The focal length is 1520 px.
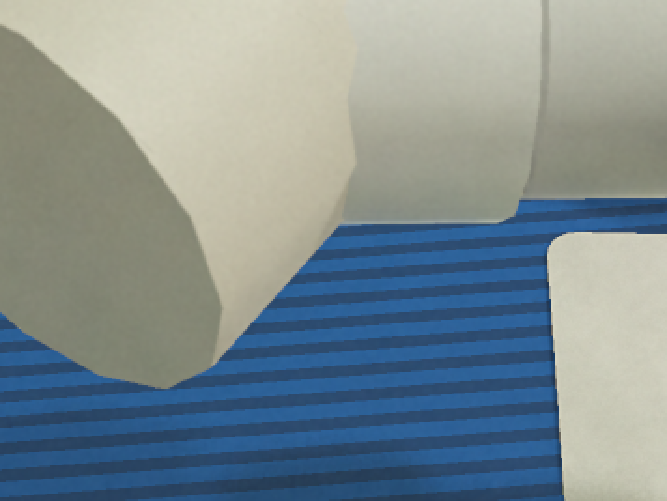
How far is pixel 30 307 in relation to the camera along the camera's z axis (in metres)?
0.334

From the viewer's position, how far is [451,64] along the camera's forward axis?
30.2 cm

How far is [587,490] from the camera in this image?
0.507 m

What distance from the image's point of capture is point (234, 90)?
0.915ft

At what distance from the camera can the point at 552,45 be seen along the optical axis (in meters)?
0.308

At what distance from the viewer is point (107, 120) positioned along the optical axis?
26.5 cm
